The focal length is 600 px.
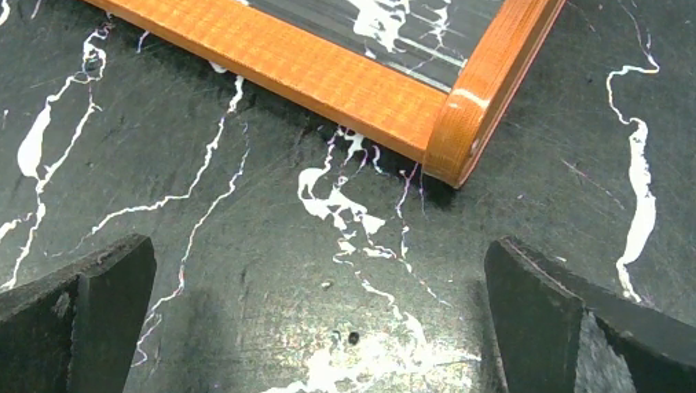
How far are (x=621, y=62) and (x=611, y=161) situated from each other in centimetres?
3.7

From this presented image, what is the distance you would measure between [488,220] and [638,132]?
2.24 inches

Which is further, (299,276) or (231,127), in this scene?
(231,127)

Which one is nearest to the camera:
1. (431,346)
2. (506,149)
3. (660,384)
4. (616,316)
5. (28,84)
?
(660,384)

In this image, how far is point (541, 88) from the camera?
7.72 inches

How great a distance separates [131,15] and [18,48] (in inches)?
2.30

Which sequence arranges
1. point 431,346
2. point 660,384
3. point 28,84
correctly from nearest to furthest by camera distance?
point 660,384
point 431,346
point 28,84

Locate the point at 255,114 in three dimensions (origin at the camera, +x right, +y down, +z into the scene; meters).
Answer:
(-0.031, -0.028, 0.201)

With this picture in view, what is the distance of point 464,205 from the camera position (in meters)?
0.183

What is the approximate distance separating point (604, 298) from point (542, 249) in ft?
0.258

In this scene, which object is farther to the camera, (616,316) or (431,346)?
(431,346)

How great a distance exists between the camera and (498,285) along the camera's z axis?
13.9 centimetres

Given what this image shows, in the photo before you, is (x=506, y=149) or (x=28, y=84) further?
(x=28, y=84)

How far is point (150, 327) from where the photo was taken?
0.581ft

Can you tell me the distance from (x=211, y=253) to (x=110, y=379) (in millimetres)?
65

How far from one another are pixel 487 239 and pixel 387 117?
0.157 ft

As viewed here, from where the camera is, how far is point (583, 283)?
10.5 cm

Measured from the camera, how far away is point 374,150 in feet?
0.632

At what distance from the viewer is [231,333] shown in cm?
17.5

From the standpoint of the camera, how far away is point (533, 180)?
0.185 m

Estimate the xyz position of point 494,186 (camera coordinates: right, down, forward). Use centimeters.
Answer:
(4.5, -0.3, 18.5)

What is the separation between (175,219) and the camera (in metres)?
0.189

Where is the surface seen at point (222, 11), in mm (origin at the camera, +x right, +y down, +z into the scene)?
(-40, -59, 187)
